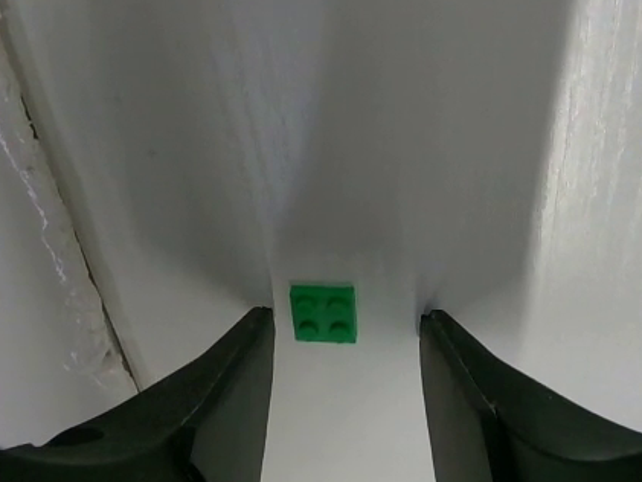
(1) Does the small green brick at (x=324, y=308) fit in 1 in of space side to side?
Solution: Yes.
